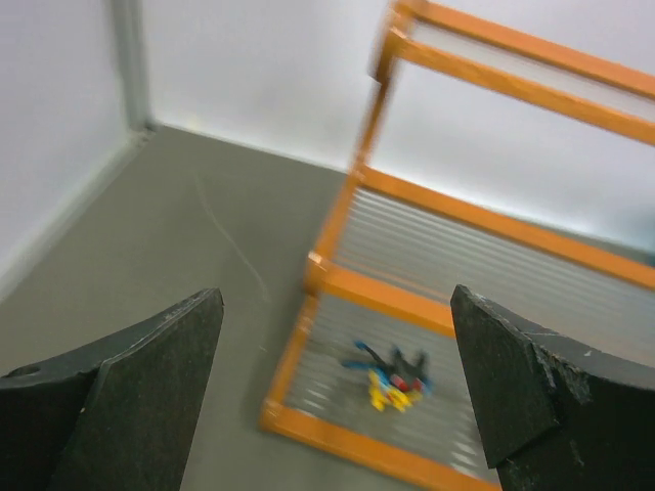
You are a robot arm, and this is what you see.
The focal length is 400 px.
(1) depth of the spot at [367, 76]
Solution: about 56.7 cm
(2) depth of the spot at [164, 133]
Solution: about 60.0 cm
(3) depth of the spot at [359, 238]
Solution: about 31.0 cm
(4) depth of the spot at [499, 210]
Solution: about 68.2 cm
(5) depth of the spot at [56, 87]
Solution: about 44.5 cm
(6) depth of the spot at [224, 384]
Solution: about 35.4 cm
